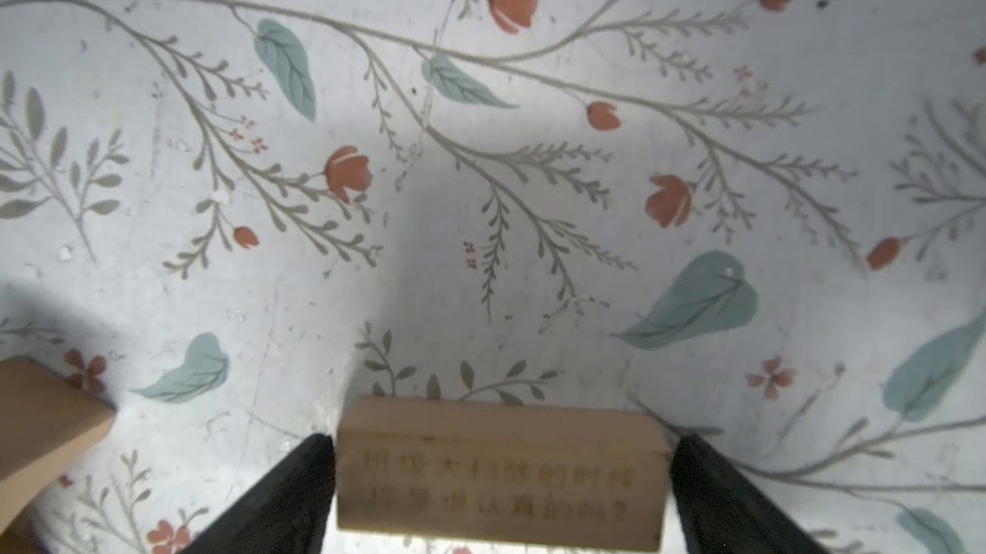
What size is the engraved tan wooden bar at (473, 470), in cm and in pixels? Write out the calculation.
Physical span: about 7.4 cm
Opposite edges: (337, 461), (669, 484)
Span in pixels = sqrt((669 - 337)^2 + (484 - 461)^2) = 333 px
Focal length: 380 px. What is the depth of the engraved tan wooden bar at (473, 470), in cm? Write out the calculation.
Depth = focal length * physical span / span in pixels = 380 * 7.4 / 333 = 8.4 cm
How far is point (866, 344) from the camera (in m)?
0.093
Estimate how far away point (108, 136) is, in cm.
9.4
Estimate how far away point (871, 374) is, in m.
0.093
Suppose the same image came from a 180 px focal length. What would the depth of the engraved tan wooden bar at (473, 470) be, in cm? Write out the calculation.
Depth = focal length * physical span / span in pixels = 180 * 7.4 / 333 = 4.0 cm
